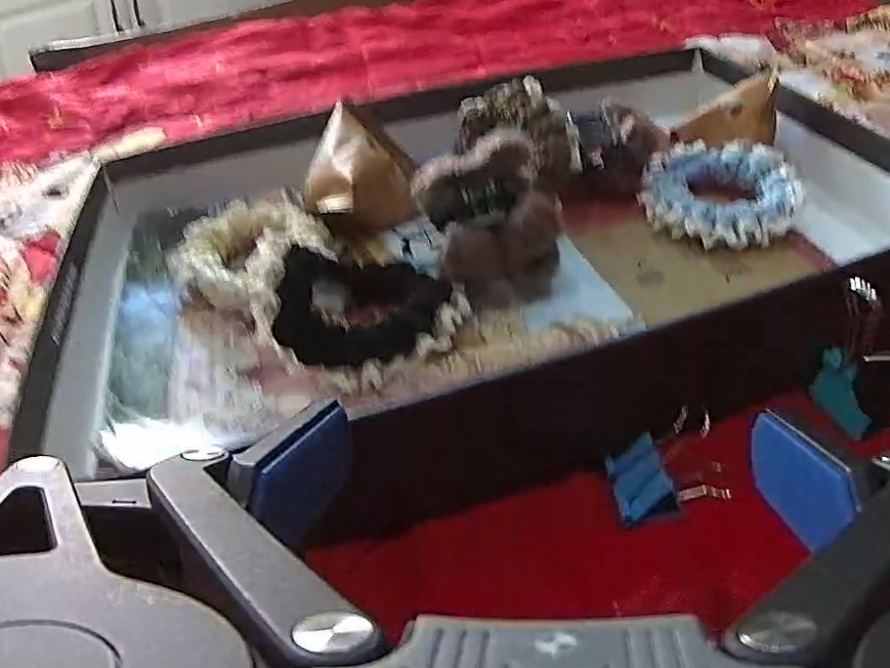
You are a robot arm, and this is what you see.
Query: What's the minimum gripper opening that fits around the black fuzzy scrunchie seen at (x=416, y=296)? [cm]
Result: Approximately 4.9 cm.
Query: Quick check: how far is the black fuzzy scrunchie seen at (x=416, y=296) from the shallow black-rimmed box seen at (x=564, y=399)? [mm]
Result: Approximately 73 mm.
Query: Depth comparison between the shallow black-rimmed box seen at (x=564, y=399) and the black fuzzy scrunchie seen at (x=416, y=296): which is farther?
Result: The black fuzzy scrunchie.
